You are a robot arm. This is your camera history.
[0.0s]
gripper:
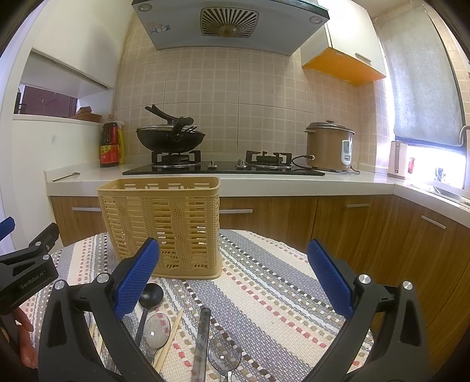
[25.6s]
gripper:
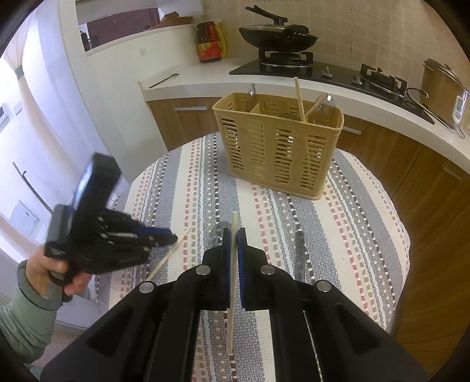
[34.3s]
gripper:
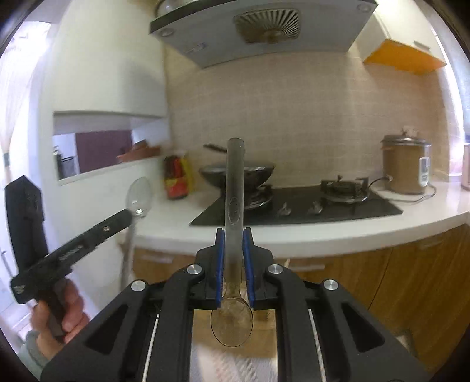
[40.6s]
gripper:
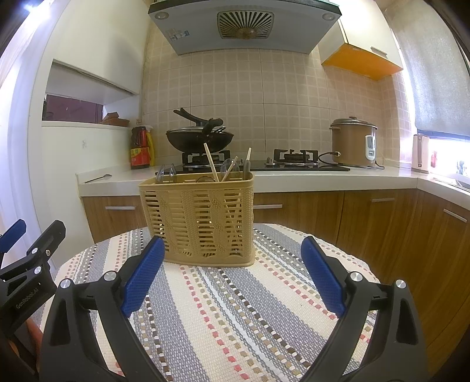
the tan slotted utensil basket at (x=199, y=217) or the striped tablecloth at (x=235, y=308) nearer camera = The striped tablecloth.
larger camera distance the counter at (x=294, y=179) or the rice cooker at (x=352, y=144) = The rice cooker.
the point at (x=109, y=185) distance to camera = 51.8 centimeters.
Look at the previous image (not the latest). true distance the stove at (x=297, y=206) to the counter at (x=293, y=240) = 22.5 centimeters.
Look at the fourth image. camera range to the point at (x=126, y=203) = 53.8 centimeters.
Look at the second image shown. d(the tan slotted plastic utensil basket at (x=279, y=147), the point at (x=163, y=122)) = 60.5 centimeters.
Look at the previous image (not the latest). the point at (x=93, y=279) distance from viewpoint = 46.1 centimeters.
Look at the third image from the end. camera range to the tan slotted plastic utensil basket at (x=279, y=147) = 24.0 centimeters.
